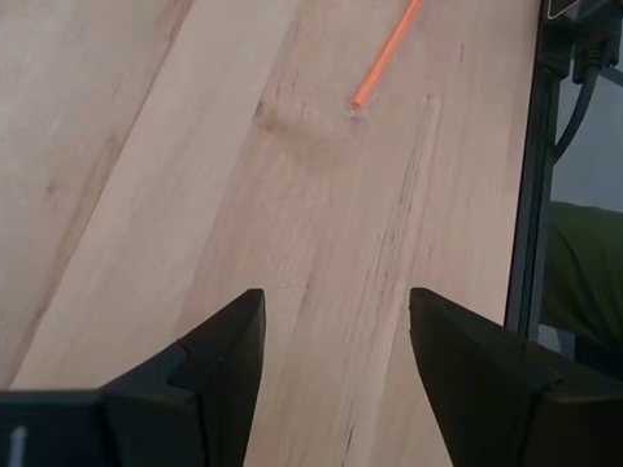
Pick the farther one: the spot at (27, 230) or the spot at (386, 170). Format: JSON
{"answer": "spot at (386, 170)"}
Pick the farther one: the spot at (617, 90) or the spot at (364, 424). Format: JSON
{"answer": "spot at (617, 90)"}
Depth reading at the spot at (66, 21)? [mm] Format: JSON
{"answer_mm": 181}
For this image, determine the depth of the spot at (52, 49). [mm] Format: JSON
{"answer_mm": 176}
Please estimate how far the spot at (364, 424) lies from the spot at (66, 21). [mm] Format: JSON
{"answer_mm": 218}
